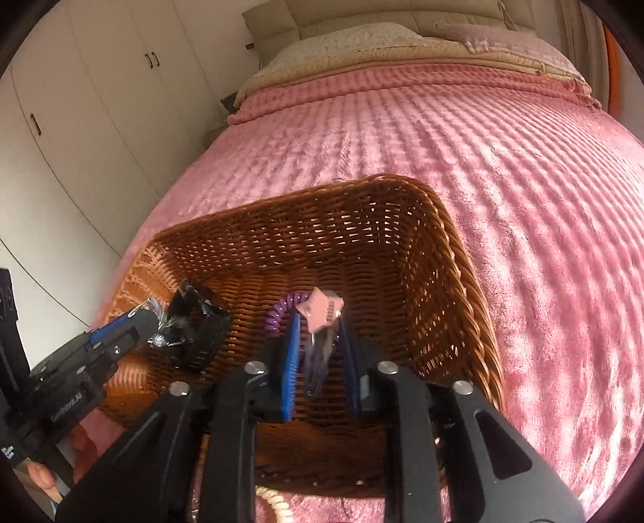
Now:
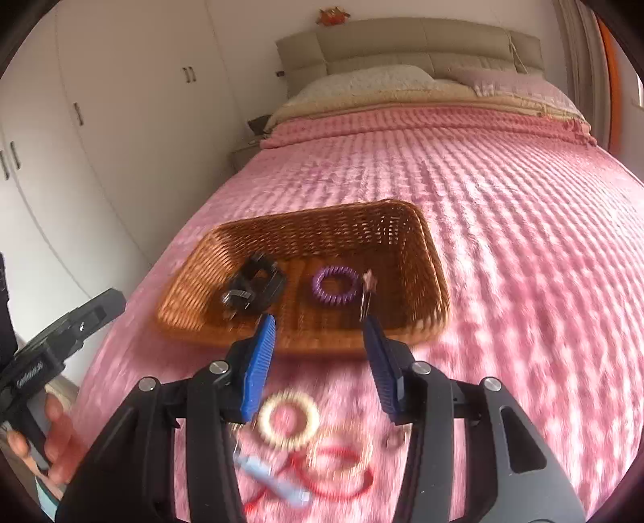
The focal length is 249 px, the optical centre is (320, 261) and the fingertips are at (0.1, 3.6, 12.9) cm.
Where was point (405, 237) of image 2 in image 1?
[411, 235]
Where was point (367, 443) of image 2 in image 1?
out of view
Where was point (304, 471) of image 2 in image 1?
out of view
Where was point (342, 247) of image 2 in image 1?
[314, 254]
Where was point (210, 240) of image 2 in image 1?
[144, 256]
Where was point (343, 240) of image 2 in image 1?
[315, 243]
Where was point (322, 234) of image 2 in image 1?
[282, 237]
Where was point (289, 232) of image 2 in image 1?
[237, 237]
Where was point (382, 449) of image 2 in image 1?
out of view
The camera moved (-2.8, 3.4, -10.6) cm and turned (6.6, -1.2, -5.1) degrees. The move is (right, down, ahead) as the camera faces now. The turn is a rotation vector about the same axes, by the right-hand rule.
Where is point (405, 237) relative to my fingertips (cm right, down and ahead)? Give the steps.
Match in image 1: (411, 235)
Lens distortion: small
With the camera's turn undone = (411, 235) rotated by (-6.6, 1.2, 5.1) degrees = (417, 272)
Parallax in y = 272 - 237 = 35 px
Pixels from centre = 272 - 261 = 11 px
Depth = (focal length * move down - pixels from centre * move ahead) / parallax = (249 * 3.4 - 11 * (-10.6)) / 35 = (846.6 - (-116.6)) / 35 = 963.2 / 35 = 27.5 cm
Right of the camera ≈ 9.7 cm
Down from the camera ≈ -2.8 cm
From the fingertips = (right, down, depth) - fingertips = (9.7, -2.8, 27.5) - (0.1, 3.6, 12.9) = (9.6, -6.4, 14.6) cm
Between the fingers? no
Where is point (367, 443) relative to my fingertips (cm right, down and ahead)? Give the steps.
Match in image 1: out of view, so can't triangulate
Depth ≈ 15.3 cm
Right of the camera ≈ 3.7 cm
Down from the camera ≈ 14.2 cm
From the fingertips = (right, down, depth) - fingertips = (3.7, 14.2, 15.3) - (0.1, 3.6, 12.9) = (3.6, 10.6, 2.4) cm
Between the fingers? no
